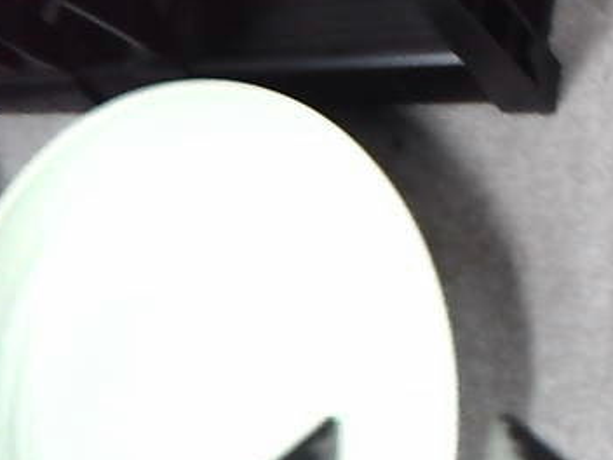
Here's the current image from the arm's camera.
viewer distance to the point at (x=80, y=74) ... 288 millimetres
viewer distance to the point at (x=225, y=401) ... 249 millimetres
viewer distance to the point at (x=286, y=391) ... 237 millimetres
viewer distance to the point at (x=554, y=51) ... 214 millimetres
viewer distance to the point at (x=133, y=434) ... 267 millimetres
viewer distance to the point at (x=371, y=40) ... 233 millimetres
